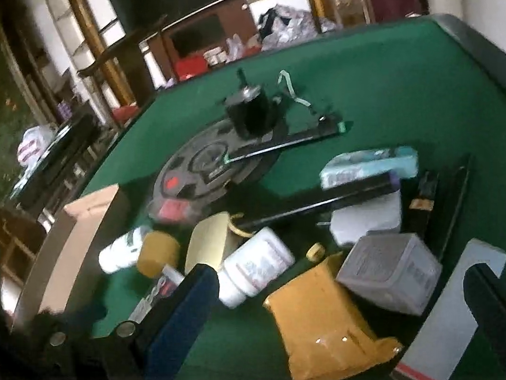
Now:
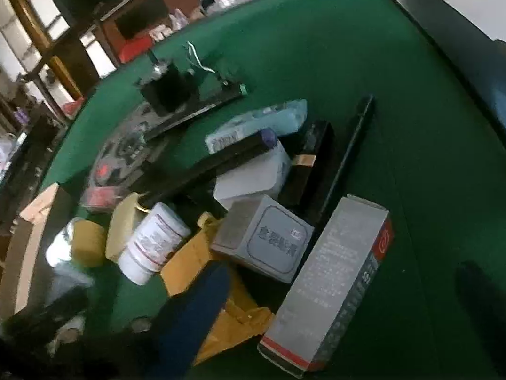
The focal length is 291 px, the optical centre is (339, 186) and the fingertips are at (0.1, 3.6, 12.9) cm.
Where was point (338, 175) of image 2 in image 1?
[454, 220]
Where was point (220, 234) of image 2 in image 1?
[352, 266]
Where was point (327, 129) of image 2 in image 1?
[438, 177]
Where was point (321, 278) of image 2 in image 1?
[457, 310]
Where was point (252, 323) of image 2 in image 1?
[380, 353]
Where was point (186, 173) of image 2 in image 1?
[286, 201]
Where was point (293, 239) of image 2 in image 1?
[429, 275]
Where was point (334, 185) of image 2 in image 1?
[451, 228]
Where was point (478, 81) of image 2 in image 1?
out of view
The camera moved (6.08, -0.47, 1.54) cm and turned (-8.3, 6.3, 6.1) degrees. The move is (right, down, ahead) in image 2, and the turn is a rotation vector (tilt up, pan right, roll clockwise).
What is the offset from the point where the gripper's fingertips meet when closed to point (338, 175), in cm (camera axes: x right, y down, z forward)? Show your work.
In image 1: (454, 220)
Lens distortion: too large to triangulate
Depth by eye ≈ 18.9 cm
Right of the camera = (x − centre x) × depth / focal length = (338 − 339) × 18.9 / 291 = -0.1 cm
Down from the camera = (y − centre y) × depth / focal length = (175 − 186) × 18.9 / 291 = -0.7 cm
Offset = (right, down, depth) − fingertips = (-0.1, -0.7, 18.9) − (0.1, 3.6, 12.9) = (-0.2, -4.3, 6.0) cm
Between the fingers? no
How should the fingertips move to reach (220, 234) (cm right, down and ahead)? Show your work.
In image 1: (352, 266)
Lens distortion: too large to triangulate
Depth by eye ≈ 15.2 cm
Right of the camera ≈ -6.7 cm
Down from the camera ≈ 2.7 cm
Offset = (right, down, depth) − fingertips = (-6.7, 2.7, 15.2) − (0.1, 3.6, 12.9) = (-6.8, -0.9, 2.3) cm
Between the fingers? no
